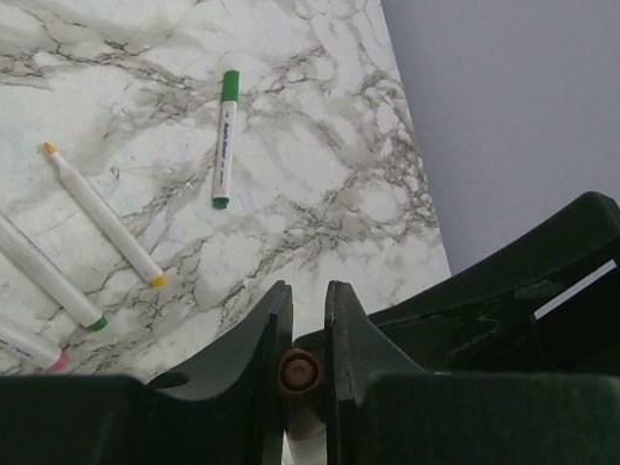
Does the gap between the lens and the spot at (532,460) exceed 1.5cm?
Yes.

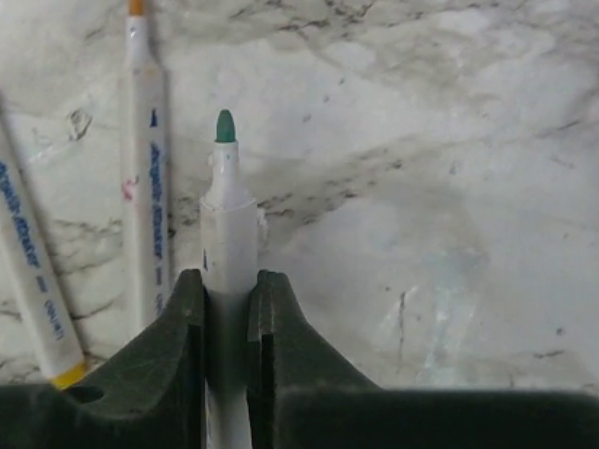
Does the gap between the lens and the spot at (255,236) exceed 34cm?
No.

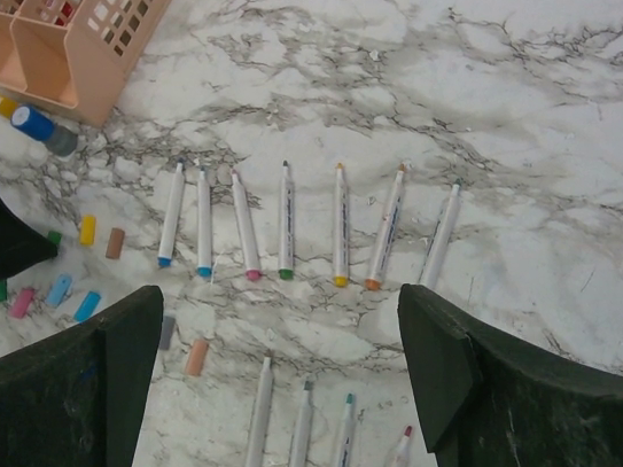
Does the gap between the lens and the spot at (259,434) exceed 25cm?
Yes.

